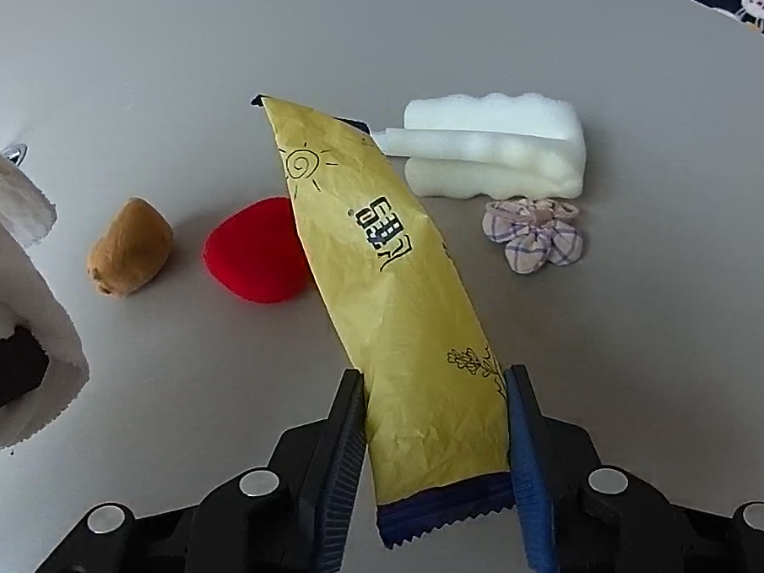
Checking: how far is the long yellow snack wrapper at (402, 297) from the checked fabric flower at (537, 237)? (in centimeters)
Best guess: 9.2cm.
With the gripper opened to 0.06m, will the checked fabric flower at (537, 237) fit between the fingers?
Yes
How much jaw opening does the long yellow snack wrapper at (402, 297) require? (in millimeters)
That'd be about 34mm.
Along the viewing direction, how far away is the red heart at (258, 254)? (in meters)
About 0.191m from the camera.
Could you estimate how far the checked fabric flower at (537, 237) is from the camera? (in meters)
Looks like 0.196m.
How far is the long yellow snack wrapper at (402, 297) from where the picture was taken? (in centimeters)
Close to 11.9cm.
